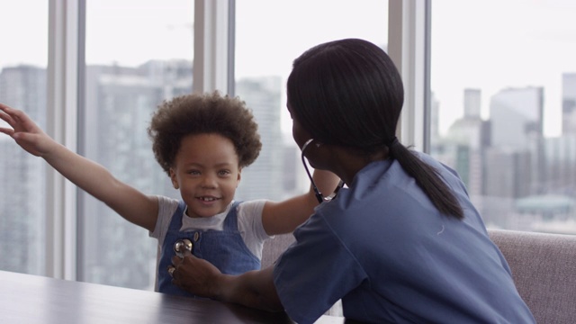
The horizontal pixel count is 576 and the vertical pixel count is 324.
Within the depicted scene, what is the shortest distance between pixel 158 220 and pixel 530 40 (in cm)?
125

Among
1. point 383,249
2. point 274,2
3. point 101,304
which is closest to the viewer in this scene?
point 383,249

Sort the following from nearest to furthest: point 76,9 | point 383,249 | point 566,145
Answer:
point 383,249, point 566,145, point 76,9

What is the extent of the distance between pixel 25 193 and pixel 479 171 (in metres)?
2.38

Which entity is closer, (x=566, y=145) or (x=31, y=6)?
(x=566, y=145)

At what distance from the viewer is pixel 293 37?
2.96 metres

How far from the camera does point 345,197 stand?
3.72 ft

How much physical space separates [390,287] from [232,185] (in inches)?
35.0

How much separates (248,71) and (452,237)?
208 centimetres

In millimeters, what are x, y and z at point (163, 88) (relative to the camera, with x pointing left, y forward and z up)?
(560, 3430, 329)

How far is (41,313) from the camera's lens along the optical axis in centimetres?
127

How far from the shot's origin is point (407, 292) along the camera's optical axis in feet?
3.64

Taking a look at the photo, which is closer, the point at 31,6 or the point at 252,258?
the point at 252,258

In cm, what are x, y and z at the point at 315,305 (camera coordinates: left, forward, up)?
(-4, 115, -22)

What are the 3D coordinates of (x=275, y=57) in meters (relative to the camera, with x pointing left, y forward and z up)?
(0.05, 3.03, 0.42)

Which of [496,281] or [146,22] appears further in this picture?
[146,22]

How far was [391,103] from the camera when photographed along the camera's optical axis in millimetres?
1186

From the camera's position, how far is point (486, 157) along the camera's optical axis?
245cm

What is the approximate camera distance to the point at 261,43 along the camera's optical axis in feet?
10.1

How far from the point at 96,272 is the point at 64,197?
0.40m

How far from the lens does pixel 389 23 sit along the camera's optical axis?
2.52m

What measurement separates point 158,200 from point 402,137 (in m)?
0.89

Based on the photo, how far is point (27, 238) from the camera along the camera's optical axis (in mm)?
3850
